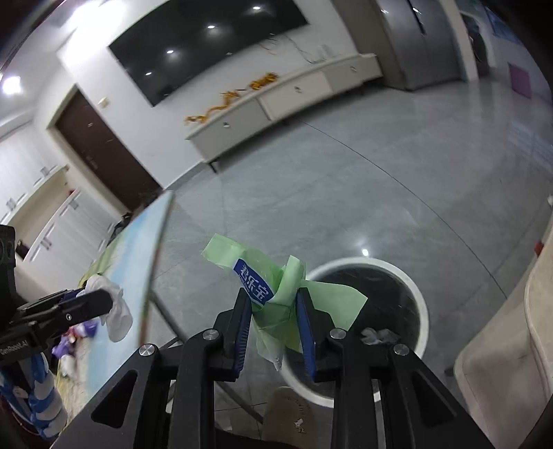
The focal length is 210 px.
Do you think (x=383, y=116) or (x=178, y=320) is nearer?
(x=178, y=320)

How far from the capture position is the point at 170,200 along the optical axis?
1.331 ft

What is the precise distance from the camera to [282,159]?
1.298 m

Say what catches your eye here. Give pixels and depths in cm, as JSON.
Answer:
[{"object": "bin", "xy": [420, 301], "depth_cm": 25.5}, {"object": "thin green wrapper", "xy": [277, 290], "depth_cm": 12.3}]

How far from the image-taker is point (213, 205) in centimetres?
133.3

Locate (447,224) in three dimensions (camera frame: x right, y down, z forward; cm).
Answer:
(58.9, -5.4, 53.7)

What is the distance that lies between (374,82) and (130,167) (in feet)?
10.074

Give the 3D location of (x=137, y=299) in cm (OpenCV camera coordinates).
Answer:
(-18.7, 8.2, 24.3)

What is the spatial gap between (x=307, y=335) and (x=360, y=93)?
224.7 centimetres

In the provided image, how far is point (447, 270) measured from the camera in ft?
1.517

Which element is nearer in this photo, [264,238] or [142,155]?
[264,238]

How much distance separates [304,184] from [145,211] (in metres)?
0.761

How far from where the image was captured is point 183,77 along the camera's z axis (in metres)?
1.276

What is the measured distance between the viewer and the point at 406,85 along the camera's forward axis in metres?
1.192

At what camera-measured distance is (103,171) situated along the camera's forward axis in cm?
213.2

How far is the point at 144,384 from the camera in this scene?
0.047 metres

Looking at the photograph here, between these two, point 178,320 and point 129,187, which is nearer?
point 178,320

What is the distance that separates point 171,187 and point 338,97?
1.929 meters
